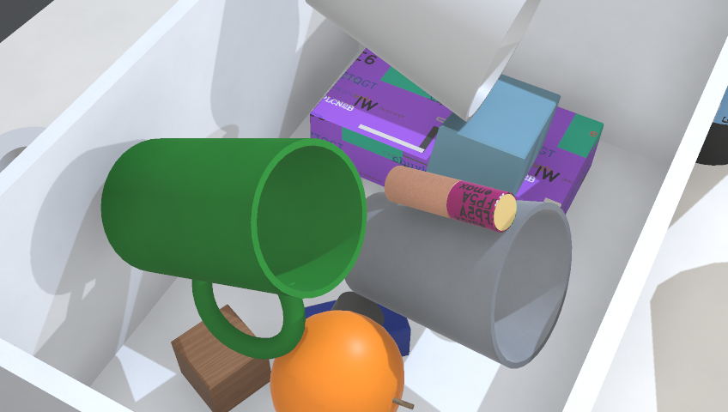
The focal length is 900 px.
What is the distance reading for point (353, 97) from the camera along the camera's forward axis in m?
0.59

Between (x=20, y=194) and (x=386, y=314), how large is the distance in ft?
0.68

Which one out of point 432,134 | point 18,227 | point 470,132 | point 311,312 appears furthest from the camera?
point 432,134

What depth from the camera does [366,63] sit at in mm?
612

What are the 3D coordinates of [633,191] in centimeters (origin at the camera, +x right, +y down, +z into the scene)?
(17.7, -0.9, 59.4)

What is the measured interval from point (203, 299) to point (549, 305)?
173 millimetres

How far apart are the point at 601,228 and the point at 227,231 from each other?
0.29 m

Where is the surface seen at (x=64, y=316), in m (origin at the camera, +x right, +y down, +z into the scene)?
(-0.152, 0.056, 0.458)

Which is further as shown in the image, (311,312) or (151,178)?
(311,312)

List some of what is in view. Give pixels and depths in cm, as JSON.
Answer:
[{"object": "battery", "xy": [451, 198], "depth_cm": 40.5}, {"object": "cup", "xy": [464, 275], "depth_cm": 40.4}, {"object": "block", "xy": [219, 366], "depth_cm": 47.5}]

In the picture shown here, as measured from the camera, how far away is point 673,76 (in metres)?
0.55

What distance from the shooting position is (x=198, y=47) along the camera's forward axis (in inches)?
18.67

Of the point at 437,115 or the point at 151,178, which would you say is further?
the point at 437,115

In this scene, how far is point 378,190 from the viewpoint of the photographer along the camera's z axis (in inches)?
23.44

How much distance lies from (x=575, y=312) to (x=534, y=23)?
185mm

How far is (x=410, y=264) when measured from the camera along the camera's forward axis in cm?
42.6

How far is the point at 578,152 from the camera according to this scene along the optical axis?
1.840 ft

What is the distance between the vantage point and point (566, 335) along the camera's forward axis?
1.732ft
